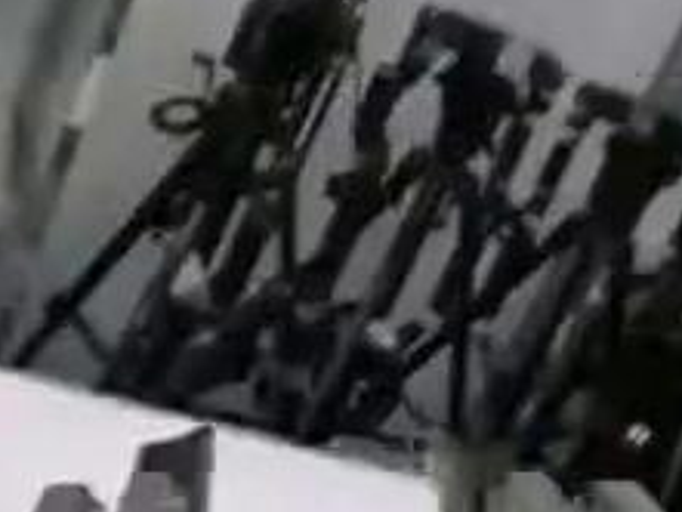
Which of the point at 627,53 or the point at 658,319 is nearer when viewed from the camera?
the point at 658,319

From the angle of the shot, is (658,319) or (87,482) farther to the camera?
(658,319)

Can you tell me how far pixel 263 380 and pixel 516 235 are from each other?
0.46 m

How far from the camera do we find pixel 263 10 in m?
1.20

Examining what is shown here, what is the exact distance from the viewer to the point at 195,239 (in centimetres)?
117.6

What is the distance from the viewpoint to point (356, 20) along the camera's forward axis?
3.431 ft

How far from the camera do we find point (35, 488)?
1.605ft

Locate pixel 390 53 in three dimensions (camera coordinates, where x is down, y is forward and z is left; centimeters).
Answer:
(-33.1, 166.4, -7.8)

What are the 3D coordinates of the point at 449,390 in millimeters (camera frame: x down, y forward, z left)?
(189, 1474, -151)

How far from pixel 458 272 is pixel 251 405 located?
0.34 m

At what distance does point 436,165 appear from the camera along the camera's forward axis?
1305 mm

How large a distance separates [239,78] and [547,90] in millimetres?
426

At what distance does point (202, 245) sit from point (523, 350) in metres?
0.55

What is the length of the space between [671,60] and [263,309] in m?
1.00

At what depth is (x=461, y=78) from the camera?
129.1cm

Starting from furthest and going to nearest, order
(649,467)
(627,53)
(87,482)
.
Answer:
(627,53) > (649,467) > (87,482)

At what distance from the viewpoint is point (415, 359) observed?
1476 millimetres

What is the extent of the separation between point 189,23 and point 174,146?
7.61 inches

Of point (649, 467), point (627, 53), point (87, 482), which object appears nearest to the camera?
point (87, 482)

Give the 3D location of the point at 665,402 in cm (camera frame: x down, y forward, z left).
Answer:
(20.7, 149.8, -45.9)

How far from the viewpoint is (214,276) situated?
1.15 m

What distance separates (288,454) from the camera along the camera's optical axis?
2.086 feet
